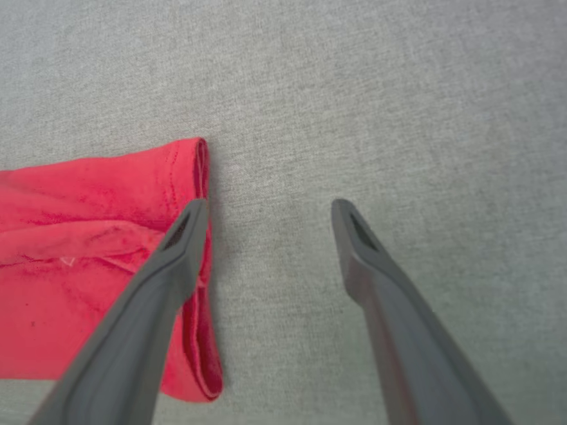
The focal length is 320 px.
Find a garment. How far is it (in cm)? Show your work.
Position in the image: (2, 253)
Edge pixels: (18, 169), (47, 378)
Apparent size = sqrt((47 - 18)^2 + (378 - 169)^2) = 211 px
Physical size ≈ 12.5 cm
Depth = focal length * physical size / apparent size = 320 * 12.5 / 211 = 19.0 cm
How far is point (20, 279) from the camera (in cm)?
18.0
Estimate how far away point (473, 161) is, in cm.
13.4
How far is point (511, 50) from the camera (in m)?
0.14
